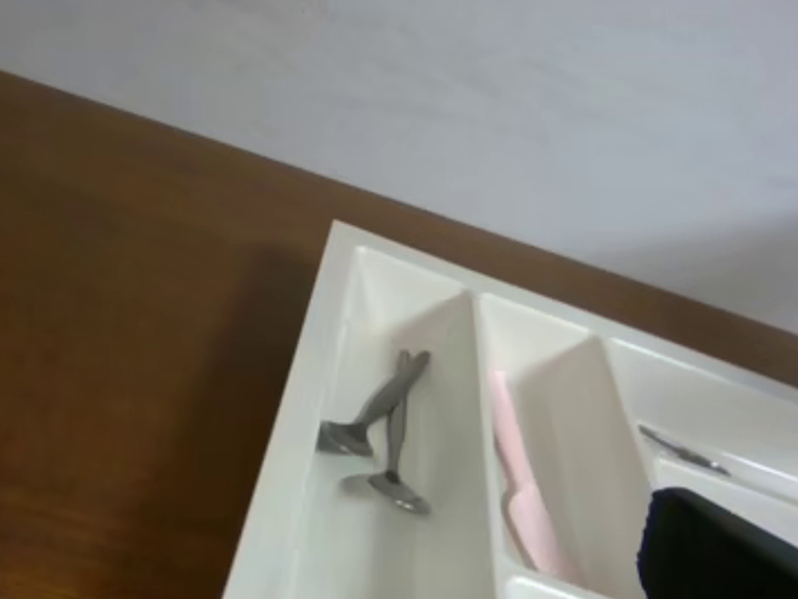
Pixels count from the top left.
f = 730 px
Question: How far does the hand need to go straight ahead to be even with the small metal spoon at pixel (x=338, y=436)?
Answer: Roughly 8 in.

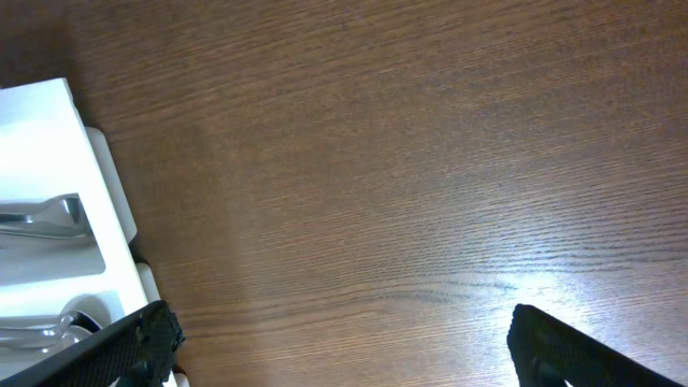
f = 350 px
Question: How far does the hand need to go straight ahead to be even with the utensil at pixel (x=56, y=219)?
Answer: Roughly 6 in.

